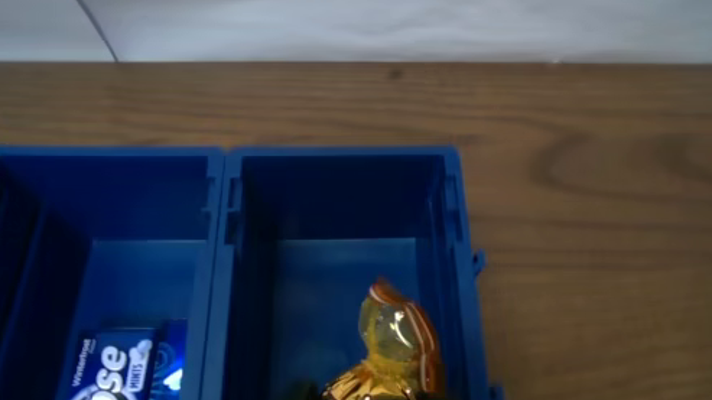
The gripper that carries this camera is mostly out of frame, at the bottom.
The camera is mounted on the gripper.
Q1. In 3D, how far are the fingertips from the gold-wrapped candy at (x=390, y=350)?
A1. 0.9 cm.

